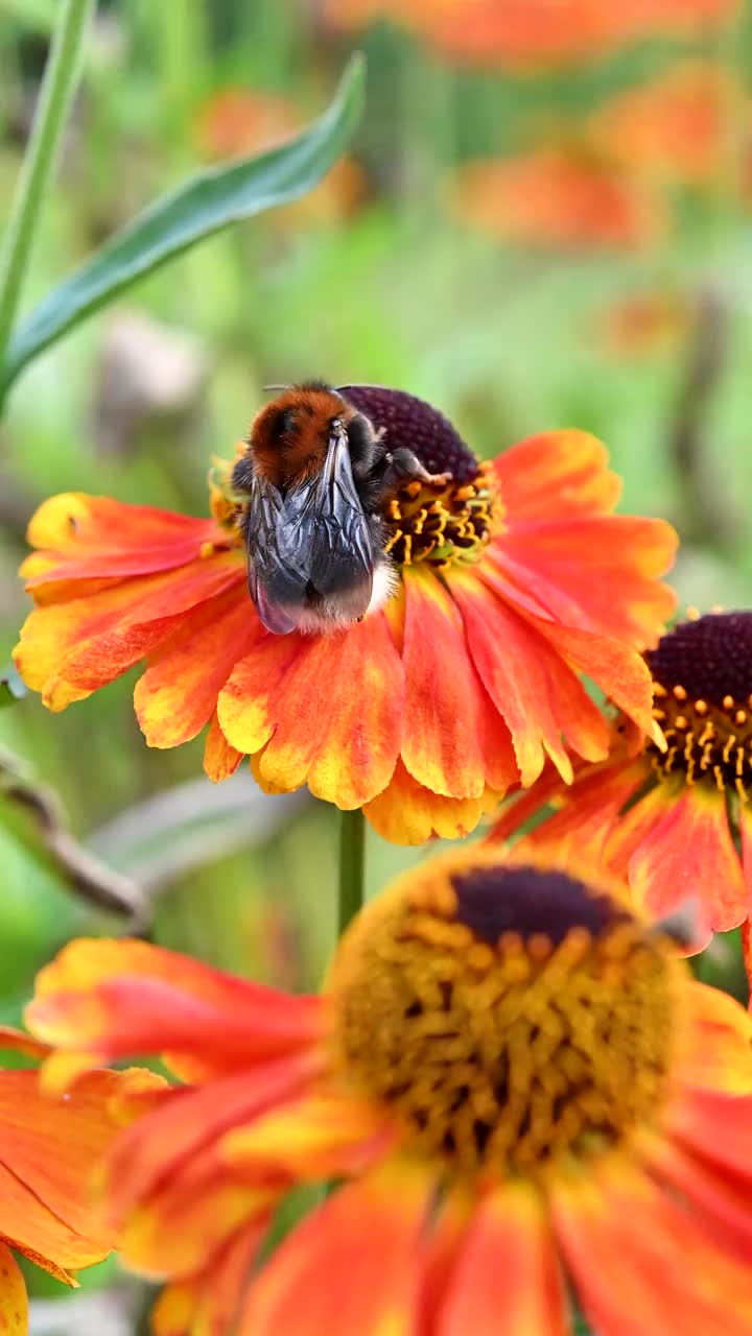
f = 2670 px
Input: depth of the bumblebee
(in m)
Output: about 0.157 metres
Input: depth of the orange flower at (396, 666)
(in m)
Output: about 0.157 metres
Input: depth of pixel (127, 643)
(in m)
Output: about 0.154 metres
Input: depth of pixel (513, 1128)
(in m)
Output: about 0.124 metres
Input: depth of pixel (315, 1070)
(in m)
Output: about 0.128 metres
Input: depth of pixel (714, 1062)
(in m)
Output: about 0.133 metres
